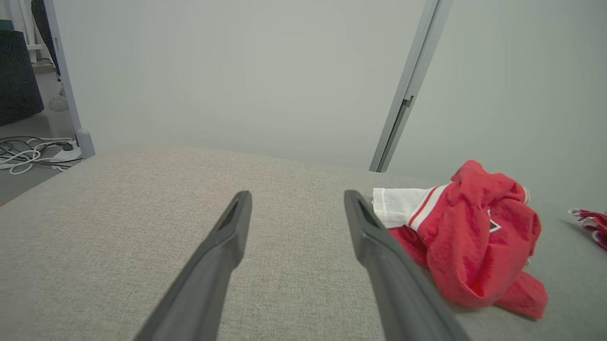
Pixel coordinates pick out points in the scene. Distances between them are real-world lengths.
Between pixel (x=518, y=130) and pixel (x=387, y=185), the distance is 64 centimetres.
Between pixel (x=313, y=47) and pixel (x=67, y=193), the distance is 59 centimetres.
Between pixel (x=477, y=288) and pixel (x=74, y=49), the distance is 98 centimetres.
Looking through the camera, pixel (x=477, y=288) is about 20 centimetres away.
The depth of pixel (x=387, y=185) is 43 centimetres.
With pixel (x=313, y=47) set to zero depth, pixel (x=518, y=130) sits at 11 centimetres.
Of pixel (x=74, y=49) and pixel (x=331, y=226), the shallower in depth is pixel (x=331, y=226).
The estimated depth of pixel (x=67, y=193) from the camera is 29 centimetres.
